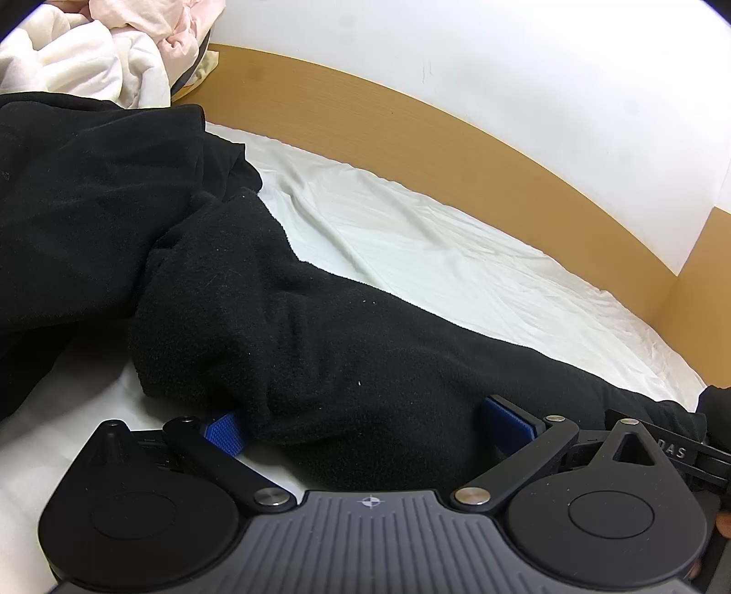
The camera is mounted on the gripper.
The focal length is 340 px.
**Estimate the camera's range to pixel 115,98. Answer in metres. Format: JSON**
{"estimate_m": 0.244}

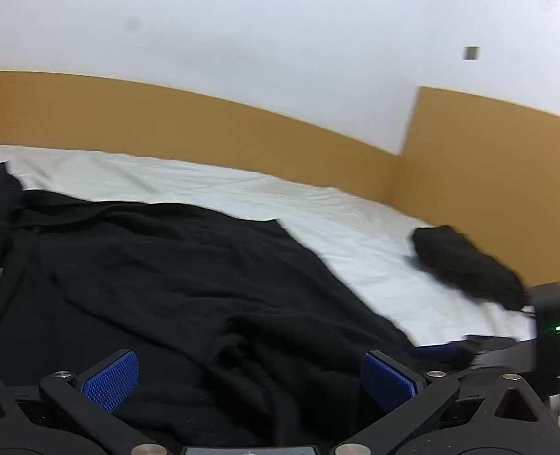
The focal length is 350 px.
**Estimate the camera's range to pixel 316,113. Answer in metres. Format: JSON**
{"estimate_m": 1.148}

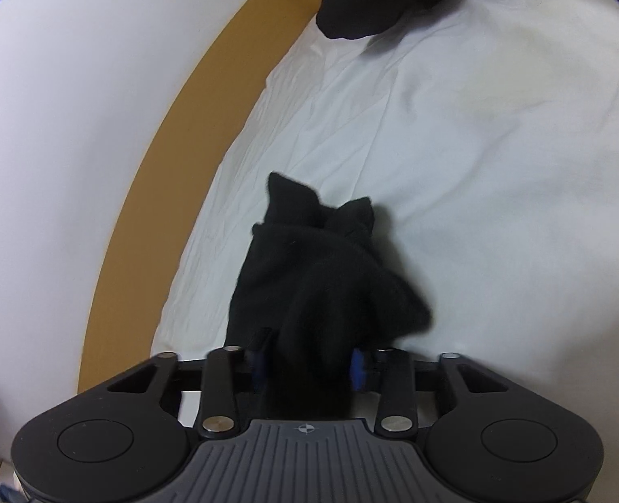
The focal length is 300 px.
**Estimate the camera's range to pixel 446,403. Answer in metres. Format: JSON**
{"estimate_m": 0.071}

